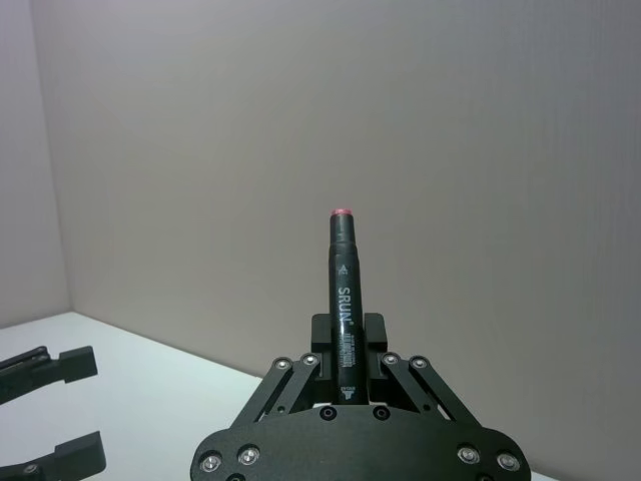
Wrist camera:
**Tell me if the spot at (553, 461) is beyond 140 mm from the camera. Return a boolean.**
True

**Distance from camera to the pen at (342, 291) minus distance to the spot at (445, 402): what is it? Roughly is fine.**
Roughly 36 mm.

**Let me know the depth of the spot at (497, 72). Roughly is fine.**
Roughly 294 mm.

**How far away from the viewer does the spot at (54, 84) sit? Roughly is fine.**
Roughly 731 mm.

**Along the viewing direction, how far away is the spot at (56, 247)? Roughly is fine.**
Roughly 797 mm.

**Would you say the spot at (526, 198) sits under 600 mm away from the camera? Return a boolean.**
True

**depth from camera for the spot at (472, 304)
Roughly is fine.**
Roughly 332 mm.

